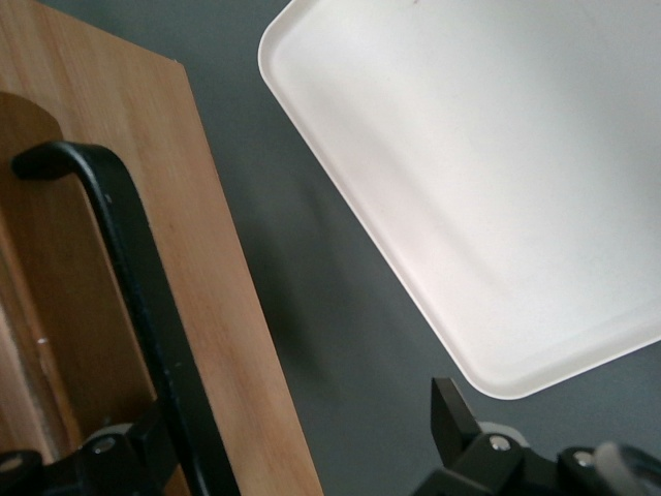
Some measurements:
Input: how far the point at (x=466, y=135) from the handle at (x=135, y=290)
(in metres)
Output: The distance is about 0.288 m.
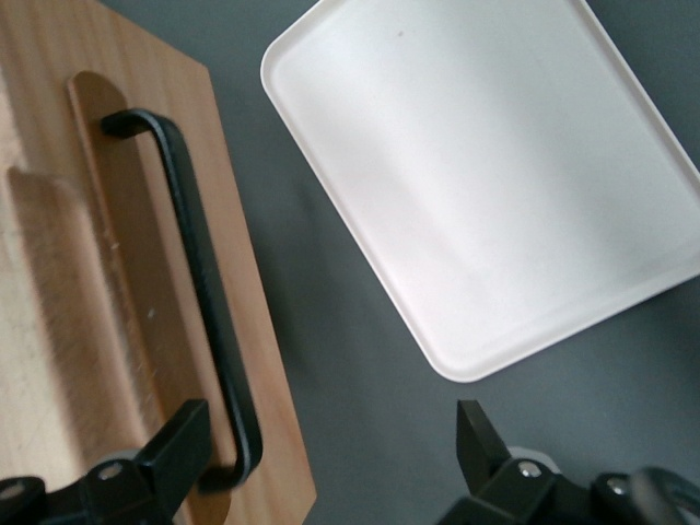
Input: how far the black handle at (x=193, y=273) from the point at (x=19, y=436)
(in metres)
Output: The distance is about 0.092 m.
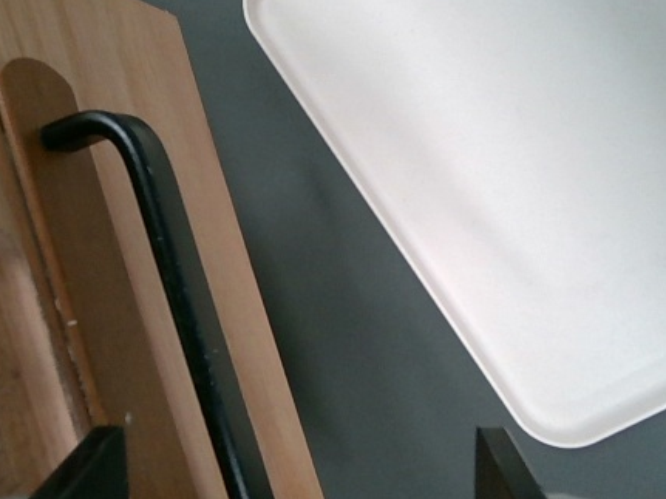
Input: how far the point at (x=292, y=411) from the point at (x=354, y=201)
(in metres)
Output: The distance is about 0.194 m.
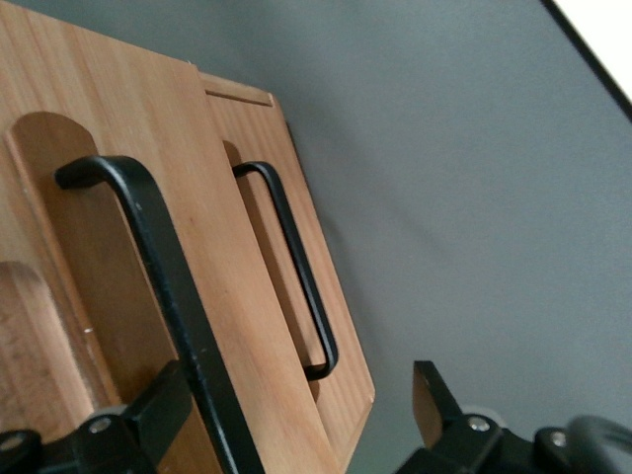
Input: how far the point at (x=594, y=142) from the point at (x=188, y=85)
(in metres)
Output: The distance is about 0.309 m.
